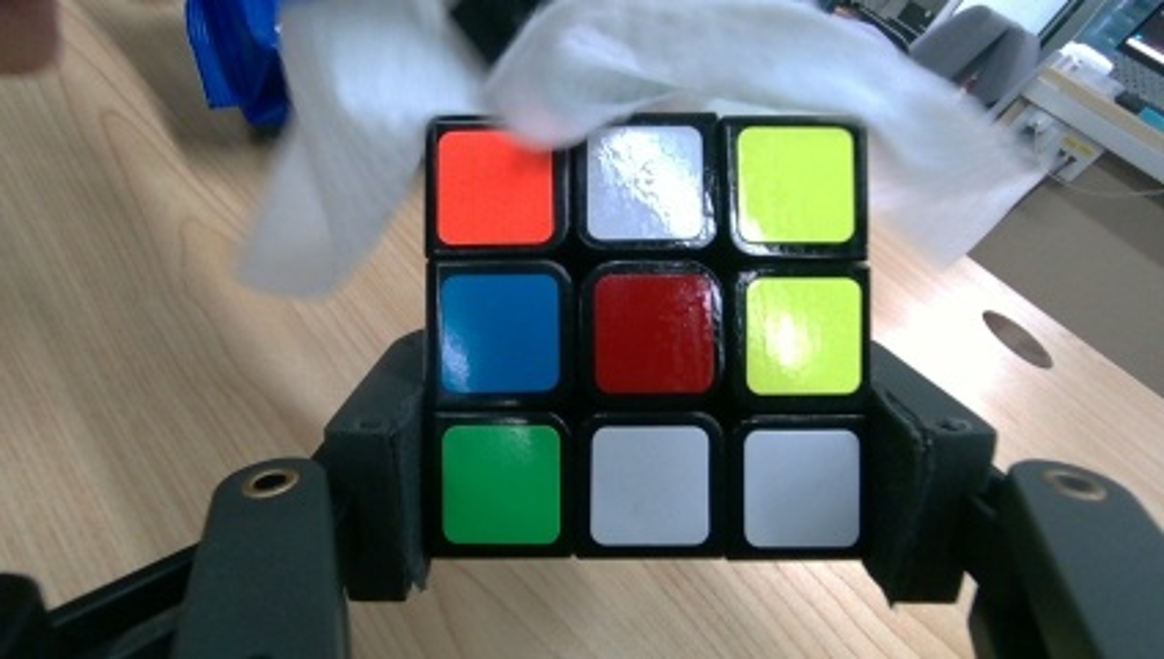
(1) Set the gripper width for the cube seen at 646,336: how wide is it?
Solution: Approximately 1.6 centimeters
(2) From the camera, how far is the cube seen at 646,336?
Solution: Approximately 7.8 centimeters
